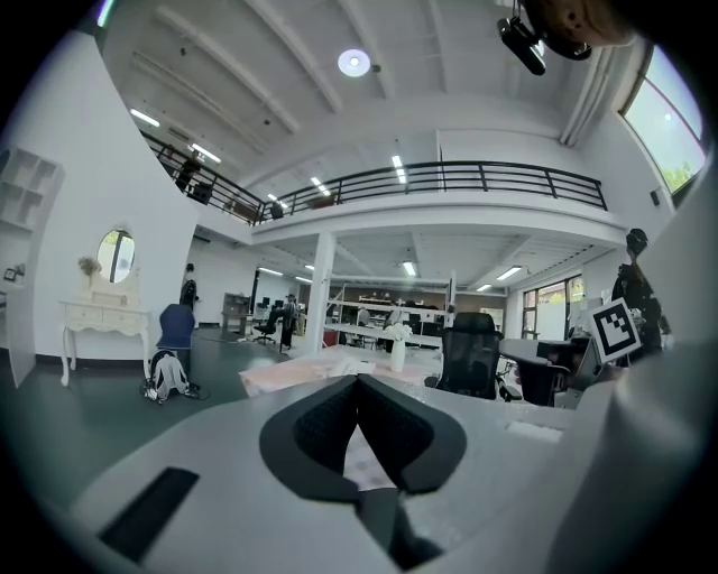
Please estimate how far the surface at (221, 185) lies from the surface at (318, 173). I need it in m. Tell me briefly. Looks like 3.77m.
How far back from the lens is the surface at (324, 335)? I need it in m. Tell me briefly. Somewhere near 2.98m.
Estimate the extra distance from the camera to the surface at (318, 173) compared with the surface at (424, 172). I need it in m. Tell me briefly. by 3.16m
Check the photo: how much farther is the surface at (221, 185) than the surface at (453, 148)? I need it in m. Answer in a sentence. The gap is 0.79m.
